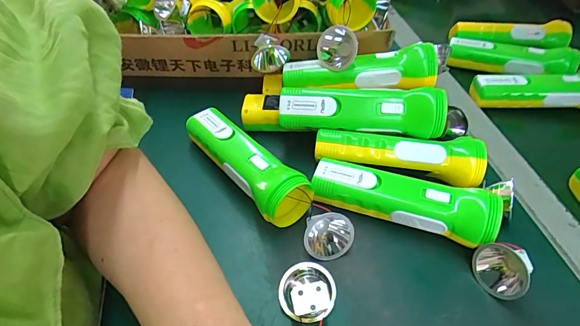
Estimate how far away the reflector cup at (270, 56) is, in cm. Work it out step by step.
Edges: (267, 33), (267, 73)
Real size: about 4.7 cm
Size in pixels = 73 - 33 = 40 px
Focal length: about 370 px
Depth = focal length * real size / size in pixels = 370 * 4.7 / 40 = 43.5 cm
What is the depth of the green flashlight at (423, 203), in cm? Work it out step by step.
Edges: (315, 167), (501, 225)
Real size: about 18.5 cm
Size in pixels = sqrt((501 - 315)^2 + (225 - 167)^2) = 195 px
Depth = focal length * real size / size in pixels = 370 * 18.5 / 195 = 35.1 cm
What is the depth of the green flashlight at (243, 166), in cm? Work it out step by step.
Edges: (204, 109), (302, 216)
Real size: about 15.0 cm
Size in pixels = sqrt((302 - 204)^2 + (216 - 109)^2) = 145 px
Depth = focal length * real size / size in pixels = 370 * 15.0 / 145 = 38.3 cm
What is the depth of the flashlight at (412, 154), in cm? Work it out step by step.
Edges: (314, 154), (487, 163)
Real size: about 18.0 cm
Size in pixels = sqrt((487 - 314)^2 + (163 - 154)^2) = 173 px
Depth = focal length * real size / size in pixels = 370 * 18.0 / 173 = 38.5 cm
